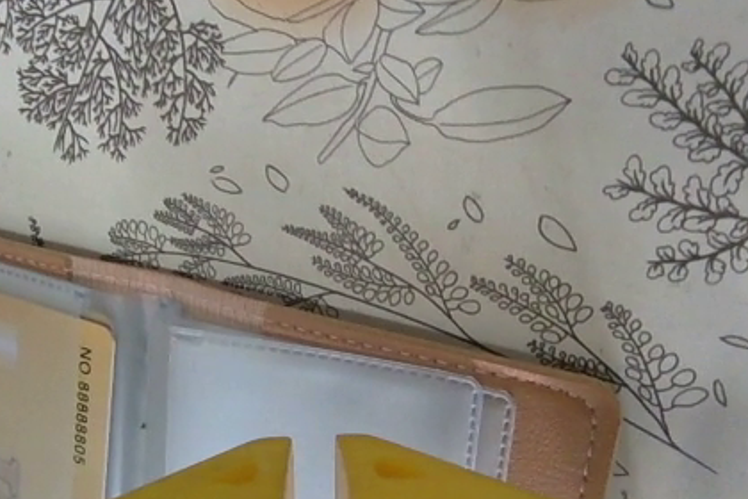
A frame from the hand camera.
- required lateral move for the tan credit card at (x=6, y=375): left
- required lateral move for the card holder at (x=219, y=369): left
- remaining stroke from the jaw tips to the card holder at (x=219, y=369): 37 millimetres
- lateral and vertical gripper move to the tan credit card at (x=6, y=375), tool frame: 64 millimetres left and 22 millimetres down
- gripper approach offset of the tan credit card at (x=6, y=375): 48 millimetres
